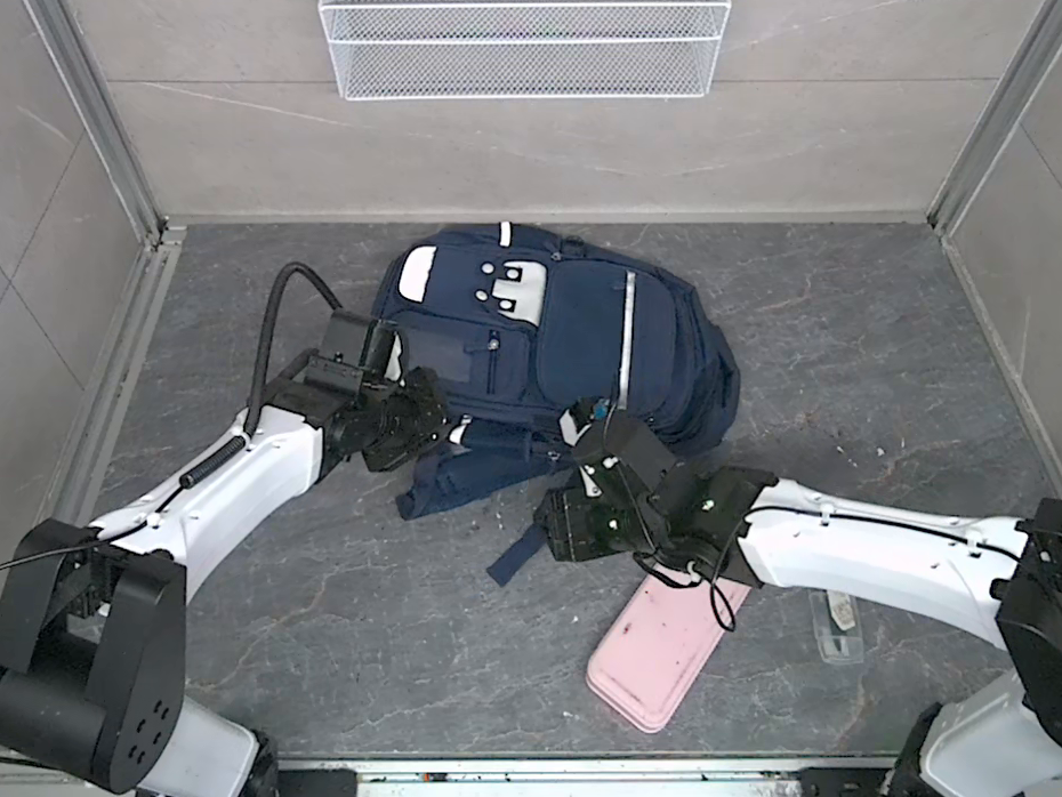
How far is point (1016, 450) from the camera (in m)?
1.00
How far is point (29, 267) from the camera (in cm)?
95.9
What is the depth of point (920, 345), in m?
1.09
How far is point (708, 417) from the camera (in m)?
0.94
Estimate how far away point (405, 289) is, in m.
1.05
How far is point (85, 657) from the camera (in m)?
0.46
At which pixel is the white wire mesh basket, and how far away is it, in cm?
(394, 37), 95.6 cm
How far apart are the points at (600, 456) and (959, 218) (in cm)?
86.5
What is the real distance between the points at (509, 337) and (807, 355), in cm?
40.0
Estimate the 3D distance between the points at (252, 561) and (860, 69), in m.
0.95
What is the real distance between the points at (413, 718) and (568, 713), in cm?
15.0
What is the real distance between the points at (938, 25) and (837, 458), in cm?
54.7
